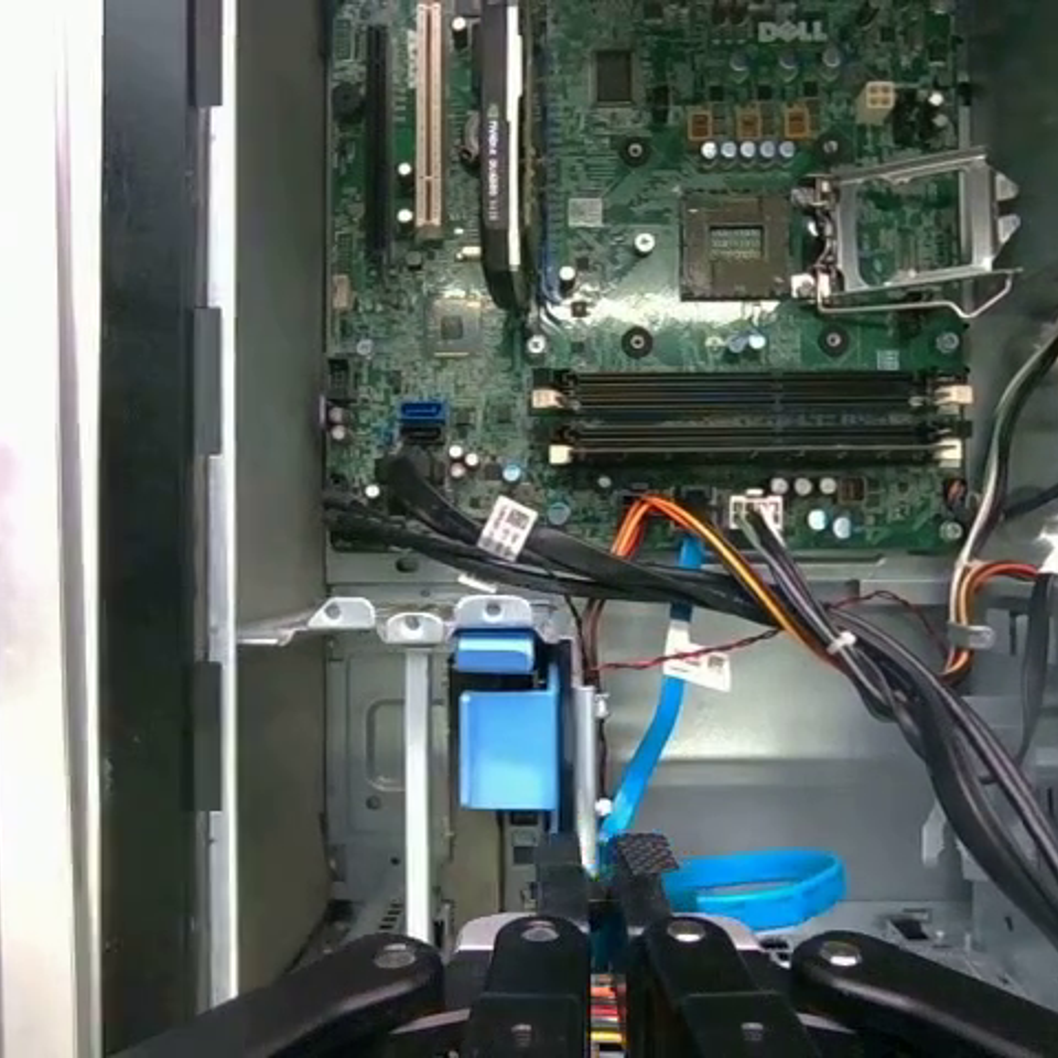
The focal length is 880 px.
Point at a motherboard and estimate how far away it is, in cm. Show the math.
Pixel: (618, 276)
Edges: (334, 266), (966, 278)
Size in the image = √((966 - 334)² + (278 - 266)²) = 632 px
True size ≈ 23.4 cm
Distance from the camera = focal length × true size / size in the image = 880 × 23.4 / 632 = 32.6 cm
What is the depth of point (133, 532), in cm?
18.1
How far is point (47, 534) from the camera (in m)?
0.361
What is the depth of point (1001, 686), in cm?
29.6
